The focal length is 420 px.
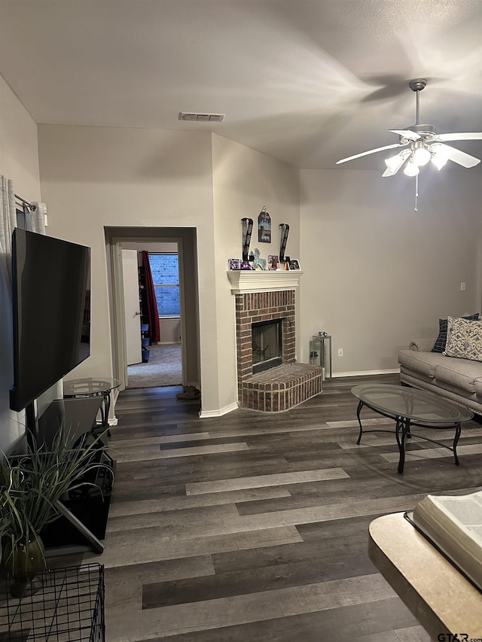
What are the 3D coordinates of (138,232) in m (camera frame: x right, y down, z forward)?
(-1.19, -1.02, 4.91)

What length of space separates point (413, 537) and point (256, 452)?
2488mm

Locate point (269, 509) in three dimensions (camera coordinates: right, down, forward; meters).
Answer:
(0.17, 1.16, 2.58)

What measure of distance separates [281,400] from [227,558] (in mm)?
2285

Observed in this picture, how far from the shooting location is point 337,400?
4.68 m

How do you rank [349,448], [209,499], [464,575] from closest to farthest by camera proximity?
[464,575]
[209,499]
[349,448]

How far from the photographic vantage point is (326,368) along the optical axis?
572 centimetres

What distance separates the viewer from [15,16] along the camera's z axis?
84.7 inches

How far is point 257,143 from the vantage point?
436 cm

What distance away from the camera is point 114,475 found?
300 centimetres

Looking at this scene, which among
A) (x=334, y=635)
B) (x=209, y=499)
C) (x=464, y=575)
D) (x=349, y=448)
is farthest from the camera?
(x=349, y=448)

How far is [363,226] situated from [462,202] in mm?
1483

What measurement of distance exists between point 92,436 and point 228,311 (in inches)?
78.0

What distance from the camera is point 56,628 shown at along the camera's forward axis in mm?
1701

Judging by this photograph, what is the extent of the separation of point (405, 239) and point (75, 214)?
4.21 meters

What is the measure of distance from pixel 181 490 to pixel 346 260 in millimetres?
3882

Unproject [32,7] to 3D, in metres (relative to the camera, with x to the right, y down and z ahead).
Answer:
(-1.03, -1.55, 2.08)

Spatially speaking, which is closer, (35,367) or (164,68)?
(35,367)

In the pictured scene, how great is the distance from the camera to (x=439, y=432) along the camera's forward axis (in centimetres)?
379

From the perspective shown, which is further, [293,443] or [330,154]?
[330,154]

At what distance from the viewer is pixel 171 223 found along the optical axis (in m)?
4.06

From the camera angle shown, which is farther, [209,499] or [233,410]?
[233,410]

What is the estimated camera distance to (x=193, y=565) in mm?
2105
